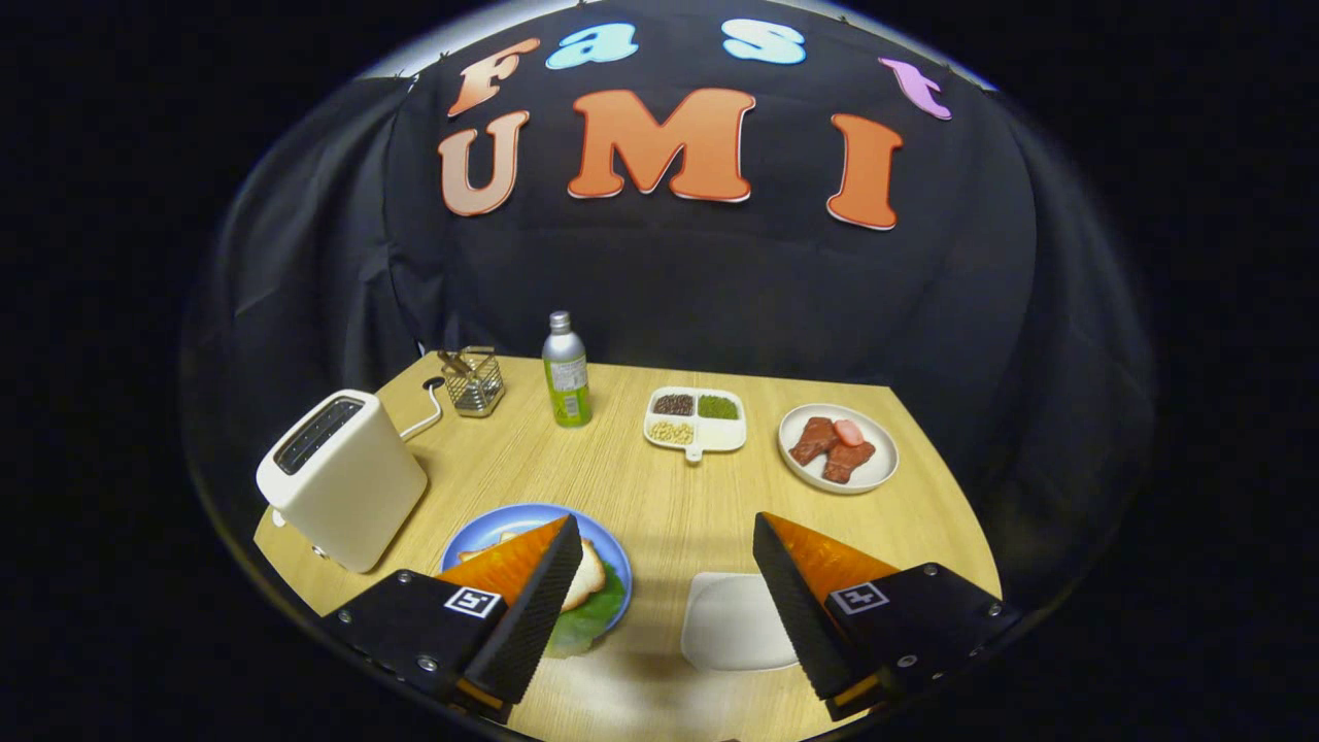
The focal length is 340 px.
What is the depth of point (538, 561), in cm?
9.8
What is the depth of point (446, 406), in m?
0.54
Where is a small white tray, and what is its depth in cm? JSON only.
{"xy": [716, 434], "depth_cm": 49.8}
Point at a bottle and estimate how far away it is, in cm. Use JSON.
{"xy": [565, 351], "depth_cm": 45.3}
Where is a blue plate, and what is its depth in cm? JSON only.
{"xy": [519, 516], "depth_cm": 32.8}
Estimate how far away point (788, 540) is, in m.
0.11
